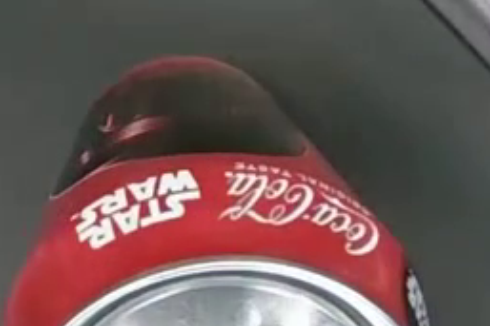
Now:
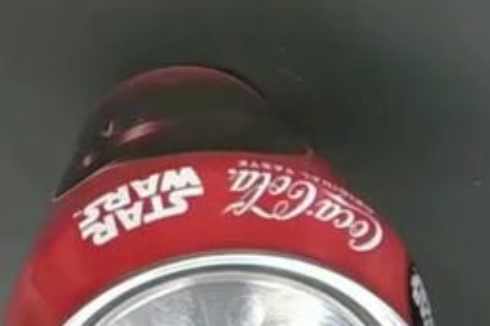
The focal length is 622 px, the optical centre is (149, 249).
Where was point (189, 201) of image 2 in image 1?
moved
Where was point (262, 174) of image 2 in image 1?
moved
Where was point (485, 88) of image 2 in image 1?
[473, 184]
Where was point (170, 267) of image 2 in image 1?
moved
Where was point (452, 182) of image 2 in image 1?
[433, 255]
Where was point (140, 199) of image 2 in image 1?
moved
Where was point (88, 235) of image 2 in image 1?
moved
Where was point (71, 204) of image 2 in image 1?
on the gripper
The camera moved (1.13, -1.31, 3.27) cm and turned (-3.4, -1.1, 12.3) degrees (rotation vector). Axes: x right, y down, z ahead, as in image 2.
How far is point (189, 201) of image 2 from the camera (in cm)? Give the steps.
Same point in image 1: it moved, so can't triangulate
Depth ≈ 8.5 cm
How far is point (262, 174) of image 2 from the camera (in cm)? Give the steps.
Same point in image 1: it moved, so can't triangulate
Depth ≈ 8.8 cm
